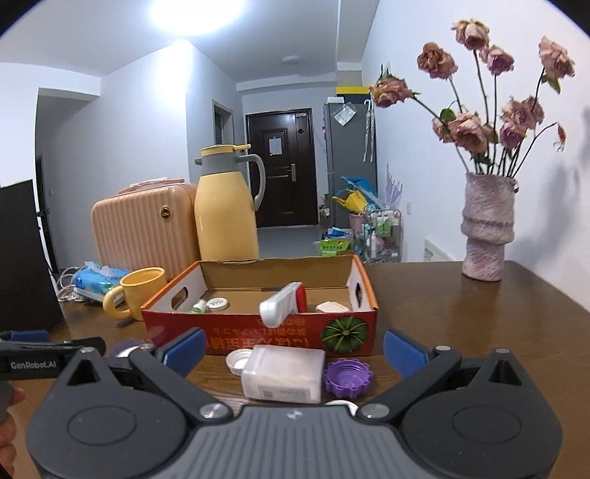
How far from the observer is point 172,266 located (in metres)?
0.601

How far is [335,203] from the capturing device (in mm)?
3071

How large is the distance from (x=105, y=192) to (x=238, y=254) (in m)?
3.241

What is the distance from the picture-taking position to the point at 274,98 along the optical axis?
4.160 metres

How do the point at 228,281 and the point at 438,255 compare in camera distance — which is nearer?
the point at 228,281

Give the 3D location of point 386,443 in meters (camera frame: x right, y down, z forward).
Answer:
(0.018, 0.036, 0.045)

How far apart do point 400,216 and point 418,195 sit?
1.451 ft

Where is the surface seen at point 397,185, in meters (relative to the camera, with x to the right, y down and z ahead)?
(0.818, -0.649, 2.043)

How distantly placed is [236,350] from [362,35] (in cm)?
325.7

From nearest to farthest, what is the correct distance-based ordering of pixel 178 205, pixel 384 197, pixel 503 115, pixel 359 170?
pixel 503 115 → pixel 178 205 → pixel 384 197 → pixel 359 170

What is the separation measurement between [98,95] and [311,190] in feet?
12.311

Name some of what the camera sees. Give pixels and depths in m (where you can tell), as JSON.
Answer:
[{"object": "white lint brush", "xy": [282, 308], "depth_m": 0.273}, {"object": "frosted plastic case", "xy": [282, 374], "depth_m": 0.258}, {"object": "white cap", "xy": [238, 361]}, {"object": "orange cardboard box", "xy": [258, 337], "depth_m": 0.342}]

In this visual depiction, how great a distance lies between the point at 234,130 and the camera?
12.845 feet

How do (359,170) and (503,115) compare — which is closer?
(503,115)

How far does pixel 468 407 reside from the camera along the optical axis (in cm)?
5.0

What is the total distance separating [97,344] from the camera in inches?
6.88

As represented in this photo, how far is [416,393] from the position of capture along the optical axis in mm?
62

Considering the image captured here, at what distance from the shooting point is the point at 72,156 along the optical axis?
103.00 inches
